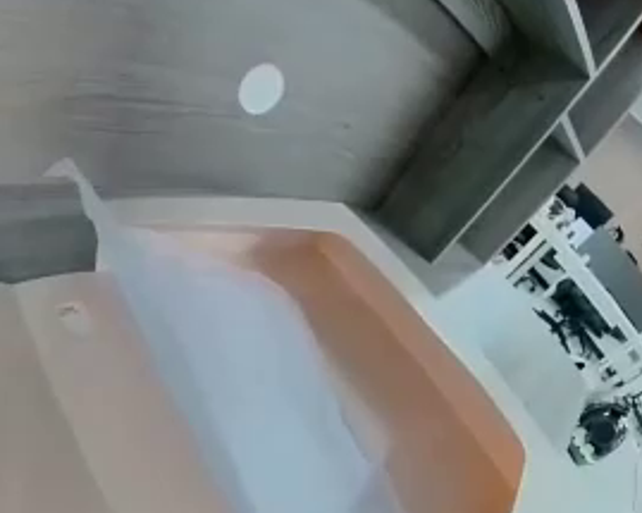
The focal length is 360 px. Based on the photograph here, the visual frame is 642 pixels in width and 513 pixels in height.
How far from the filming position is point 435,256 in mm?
592

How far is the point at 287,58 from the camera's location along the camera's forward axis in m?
0.37

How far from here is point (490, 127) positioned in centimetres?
53.8

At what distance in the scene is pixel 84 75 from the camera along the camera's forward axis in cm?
25.3

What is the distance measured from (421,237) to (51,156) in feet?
1.68

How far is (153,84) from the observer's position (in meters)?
0.30

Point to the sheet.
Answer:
(232,349)

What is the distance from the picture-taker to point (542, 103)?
49.1cm

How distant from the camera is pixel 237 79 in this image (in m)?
0.35

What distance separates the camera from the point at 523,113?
508mm

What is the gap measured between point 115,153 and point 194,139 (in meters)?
0.08

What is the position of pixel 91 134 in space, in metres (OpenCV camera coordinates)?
(-0.188, -0.117, 0.285)

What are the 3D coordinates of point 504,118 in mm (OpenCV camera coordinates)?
(261, -210, 524)
